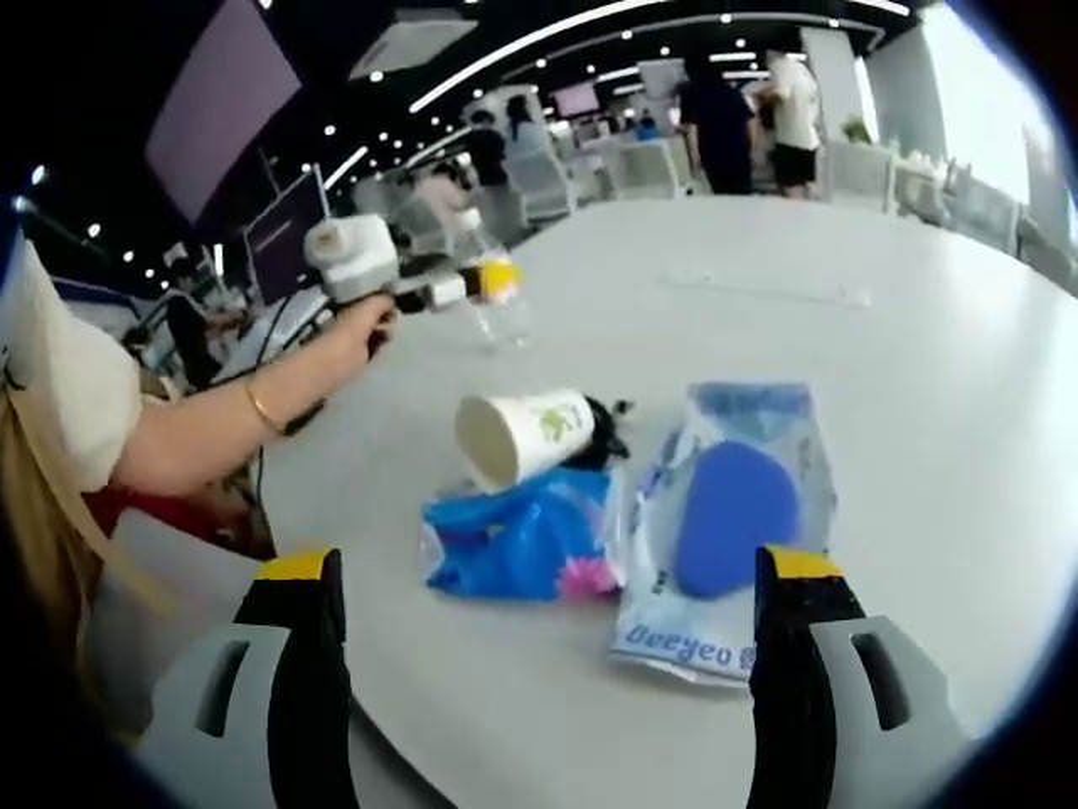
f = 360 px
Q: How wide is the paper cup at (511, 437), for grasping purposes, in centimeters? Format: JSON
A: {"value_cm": 5.2}
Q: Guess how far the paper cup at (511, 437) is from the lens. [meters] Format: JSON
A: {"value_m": 0.214}
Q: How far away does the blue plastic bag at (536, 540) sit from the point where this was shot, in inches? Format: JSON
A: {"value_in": 7.7}
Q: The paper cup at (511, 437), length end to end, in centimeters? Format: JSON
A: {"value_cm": 9.6}
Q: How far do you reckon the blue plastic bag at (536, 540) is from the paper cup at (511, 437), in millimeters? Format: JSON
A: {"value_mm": 63}
